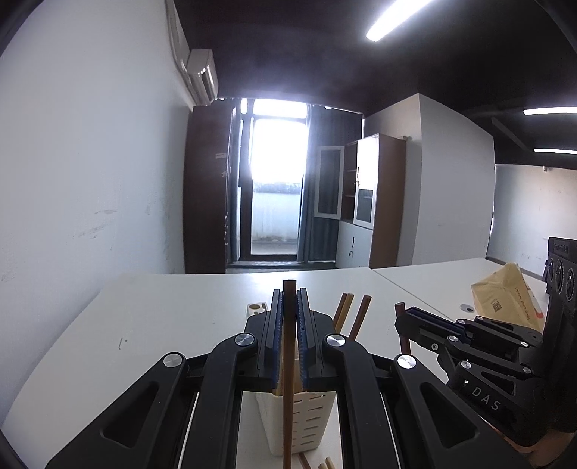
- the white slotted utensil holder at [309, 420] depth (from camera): 20.4 cm
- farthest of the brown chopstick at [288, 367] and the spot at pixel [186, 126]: The spot at pixel [186, 126]
